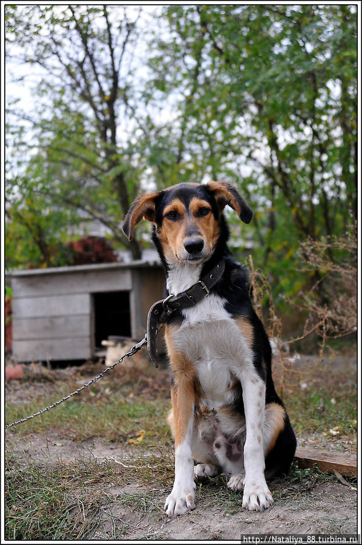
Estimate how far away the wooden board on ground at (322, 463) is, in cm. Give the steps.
Edges: (294, 456), (356, 467)
Physical span ≈ 39.1 cm
Span in pixels = √((356 − 294)² + (467 − 456)²) = 63 px
Focal length ≈ 490 px
Distance = focal length × physical span / span in pixels = 490 × 39.1 / 63 = 304.1 cm
